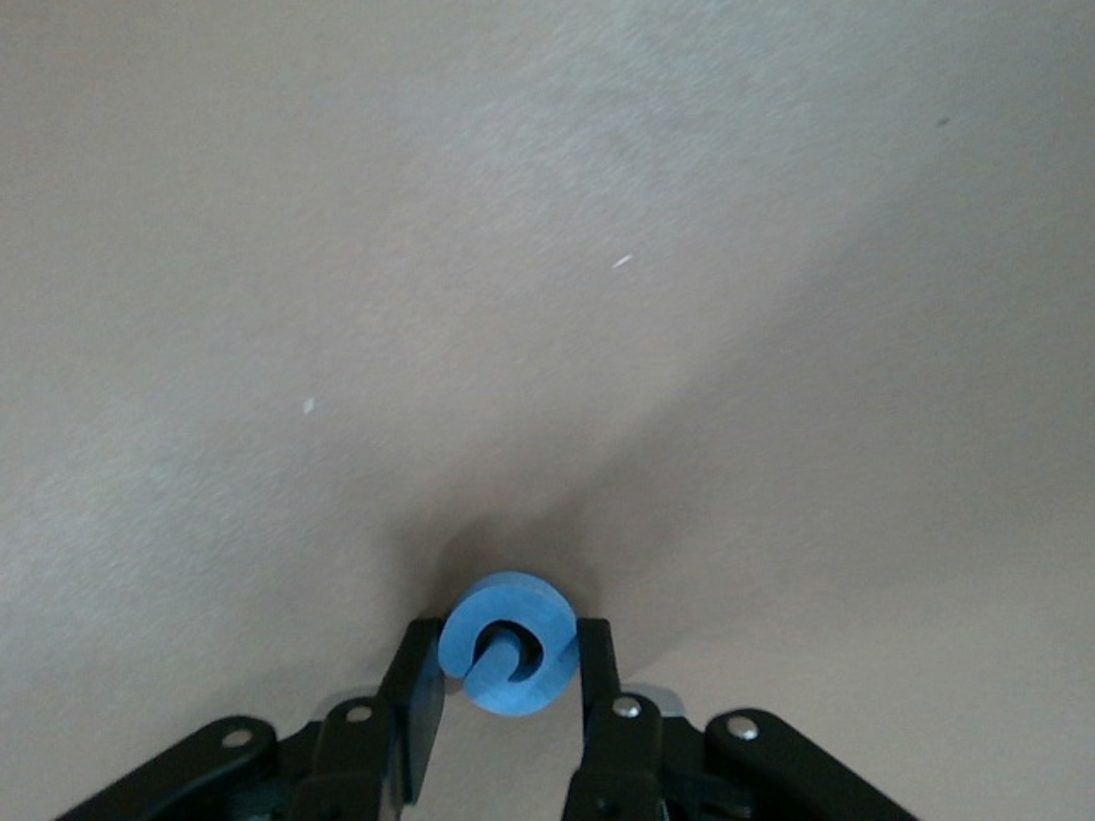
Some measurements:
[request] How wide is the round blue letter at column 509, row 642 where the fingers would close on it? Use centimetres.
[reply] 3.1
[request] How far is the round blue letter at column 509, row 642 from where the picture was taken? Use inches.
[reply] 5.7
